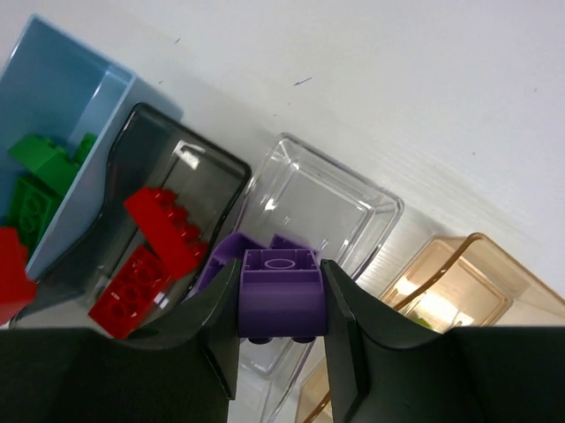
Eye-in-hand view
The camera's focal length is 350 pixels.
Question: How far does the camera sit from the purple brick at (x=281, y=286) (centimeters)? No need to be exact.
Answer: The camera is 12 centimeters from the purple brick at (x=281, y=286).

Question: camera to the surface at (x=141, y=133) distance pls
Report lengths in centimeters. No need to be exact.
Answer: 22 centimeters, roughly.

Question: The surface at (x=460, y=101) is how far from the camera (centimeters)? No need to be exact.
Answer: I'd say 25 centimeters.

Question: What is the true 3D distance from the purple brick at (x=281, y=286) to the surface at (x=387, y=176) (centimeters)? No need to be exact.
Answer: Around 16 centimeters.

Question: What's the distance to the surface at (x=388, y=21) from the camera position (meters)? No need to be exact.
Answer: Maybe 0.25 meters.

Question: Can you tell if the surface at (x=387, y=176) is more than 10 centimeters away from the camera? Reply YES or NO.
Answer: YES

